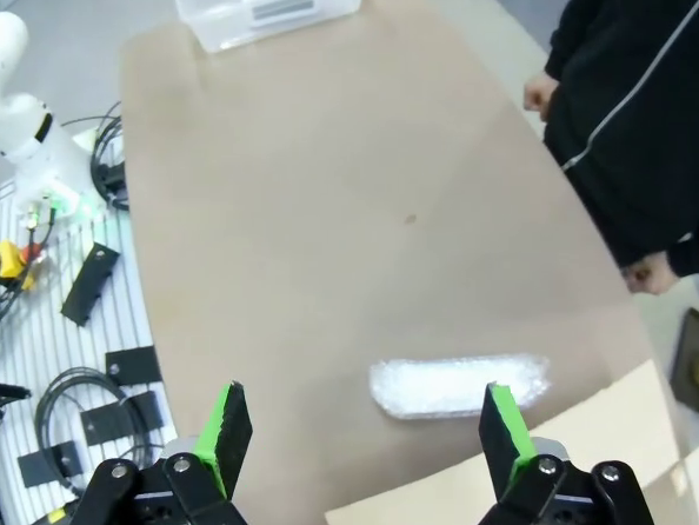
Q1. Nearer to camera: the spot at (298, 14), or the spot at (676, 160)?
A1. The spot at (676, 160)

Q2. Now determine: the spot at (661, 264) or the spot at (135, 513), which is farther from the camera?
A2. The spot at (661, 264)

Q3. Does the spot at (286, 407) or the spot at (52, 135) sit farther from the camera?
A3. The spot at (52, 135)

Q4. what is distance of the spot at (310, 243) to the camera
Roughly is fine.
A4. 53 cm

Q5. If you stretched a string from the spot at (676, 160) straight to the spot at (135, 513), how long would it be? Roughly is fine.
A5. 59 cm

